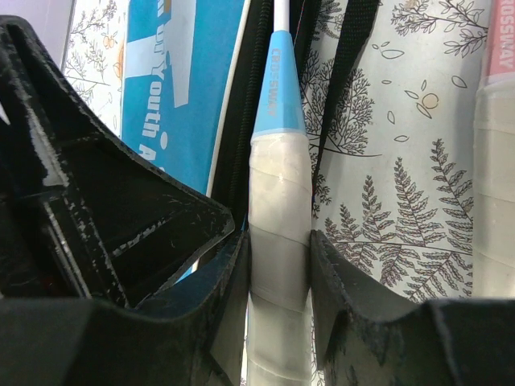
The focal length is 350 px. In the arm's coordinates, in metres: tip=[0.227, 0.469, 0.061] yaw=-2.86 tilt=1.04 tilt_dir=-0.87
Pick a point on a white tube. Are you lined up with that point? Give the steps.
White tube: at (513, 149)
Spot straight below the gripper: (335, 232)
Error right in the picture ~ 0.084 m
Error up in the picture ~ 0.034 m
Picture right, in the arm's axes = (cos(yaw), sin(yaw)) = (cos(-2.86), sin(-2.86)) = (-0.961, -0.278)
Picture up, in the arm's axes = (-sin(yaw), cos(yaw)) = (0.278, -0.961)
Move = error right * picture right + error up * picture up = 0.084 * (-0.961, -0.278) + 0.034 * (0.278, -0.961) = (-0.071, -0.056) m
Goal = tip + move = (0.227, 0.469) + (-0.071, -0.056) = (0.156, 0.413) m
Length of the move = sqrt((-0.071)**2 + (-0.056)**2) = 0.090 m
Lined up (within 0.02 m)? 0.090 >= 0.02, so no
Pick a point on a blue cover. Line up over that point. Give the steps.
Blue cover: at (191, 100)
Spot straight below the gripper: (335, 232)
Error right in the picture ~ -0.084 m
Error up in the picture ~ 0.081 m
Picture right, in the arm's axes = (cos(yaw), sin(yaw)) = (cos(-2.86), sin(-2.86)) = (-0.961, -0.278)
Picture up, in the arm's axes = (-sin(yaw), cos(yaw)) = (0.278, -0.961)
Move = error right * picture right + error up * picture up = -0.084 * (-0.961, -0.278) + 0.081 * (0.278, -0.961) = (0.103, -0.054) m
Goal = tip + move = (0.227, 0.469) + (0.103, -0.054) = (0.330, 0.415) m
Length of the move = sqrt(0.103**2 + (-0.054)**2) = 0.116 m
Lined up before the move (within 0.02 m)? 0.116 >= 0.02, so no
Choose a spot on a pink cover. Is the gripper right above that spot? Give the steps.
Pink cover: at (513, 48)
Spot straight below the gripper: (335, 232)
Error right in the picture ~ 0.085 m
Error up in the picture ~ 0.071 m
Picture right, in the arm's axes = (cos(yaw), sin(yaw)) = (cos(-2.86), sin(-2.86)) = (-0.961, -0.278)
Picture up, in the arm's axes = (-sin(yaw), cos(yaw)) = (0.278, -0.961)
Move = error right * picture right + error up * picture up = 0.085 * (-0.961, -0.278) + 0.071 * (0.278, -0.961) = (-0.062, -0.092) m
Goal = tip + move = (0.227, 0.469) + (-0.062, -0.092) = (0.165, 0.377) m
Length of the move = sqrt((-0.062)**2 + (-0.092)**2) = 0.111 m
Lined up (within 0.02 m)? 0.111 >= 0.02, so no
